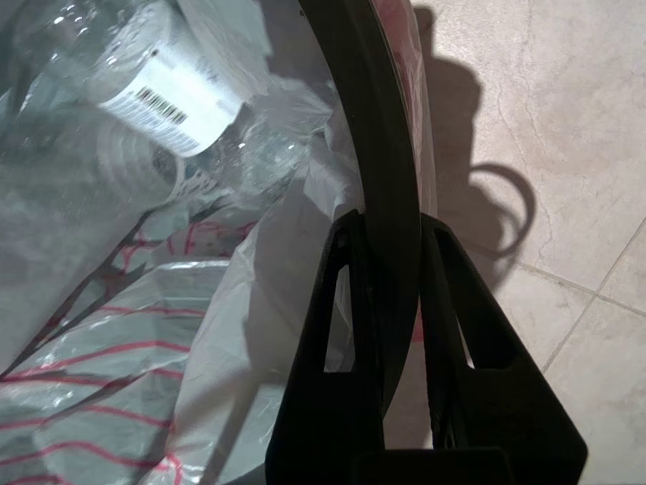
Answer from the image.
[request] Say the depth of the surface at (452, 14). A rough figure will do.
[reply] The surface at (452, 14) sits about 34 centimetres away.
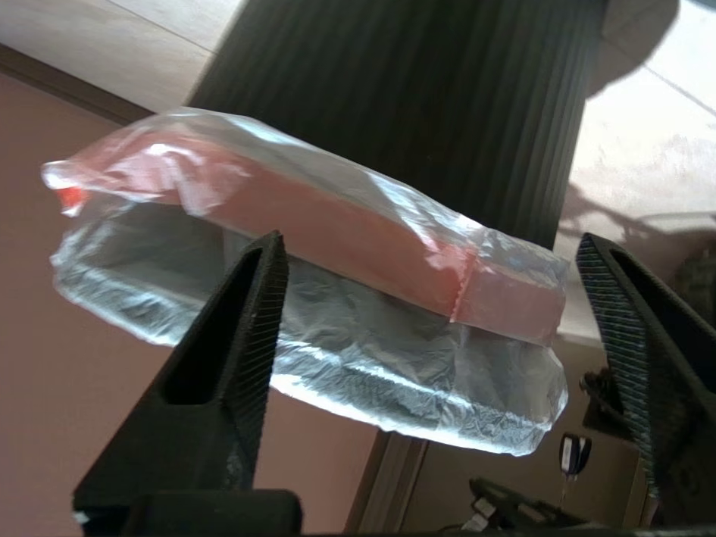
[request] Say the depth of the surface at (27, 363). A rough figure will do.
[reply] The surface at (27, 363) sits about 76 centimetres away.
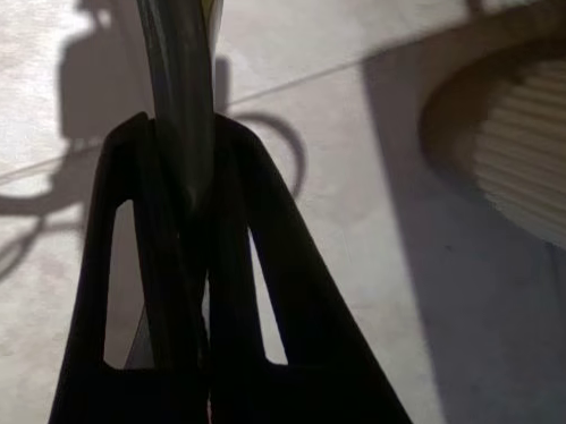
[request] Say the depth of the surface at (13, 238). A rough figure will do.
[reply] The surface at (13, 238) sits about 58 centimetres away.
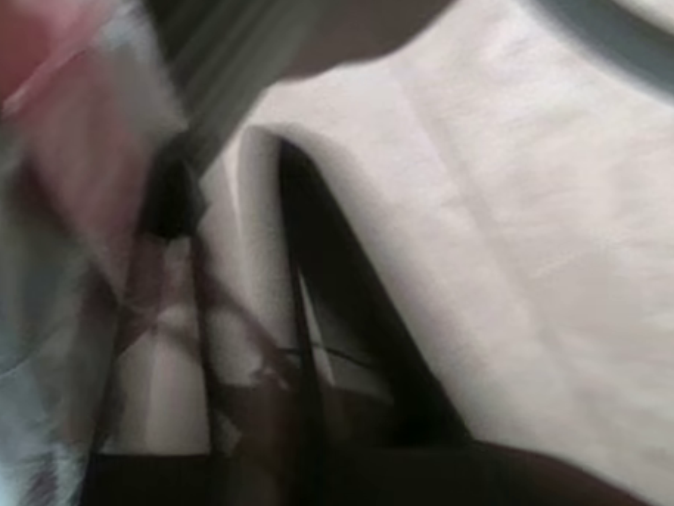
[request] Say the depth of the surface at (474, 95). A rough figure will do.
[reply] The surface at (474, 95) sits about 43 centimetres away.
